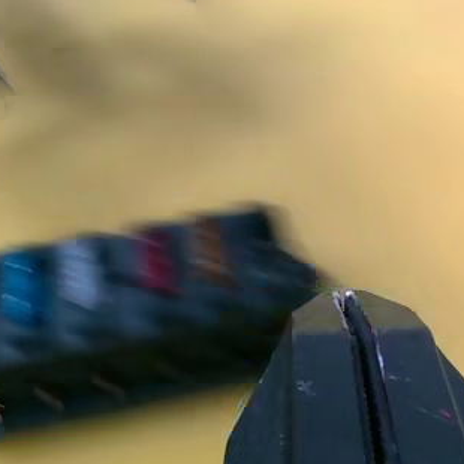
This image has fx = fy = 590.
Would it be wrong to call the black fuse box at (90,324) the larger one compared with the blue fuse? No.
Is the blue fuse lost if only the left half of the frame is kept? No.
Does the black fuse box at (90,324) need a bigger clear spot on the shelf than the blue fuse before the robot sets it down? Yes.
Would a small pan to the left move the blue fuse closer to the edge of the picture? No.
Which vertical line of a 3x3 composition grid lies farther from the black fuse box at (90,324): left or right? Right.
